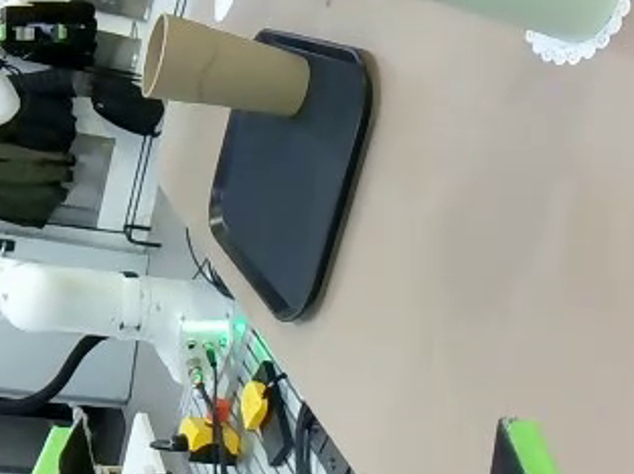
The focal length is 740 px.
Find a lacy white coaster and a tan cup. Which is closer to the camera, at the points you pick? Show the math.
Lacy white coaster: at (566, 53), depth ≈ 40.8 cm
Tan cup: at (197, 63), depth ≈ 68.5 cm
Comparison: 40.8 < 68.5
Answer: lacy white coaster
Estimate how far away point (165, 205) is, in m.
4.587
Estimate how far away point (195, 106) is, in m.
1.141
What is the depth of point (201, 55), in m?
0.685
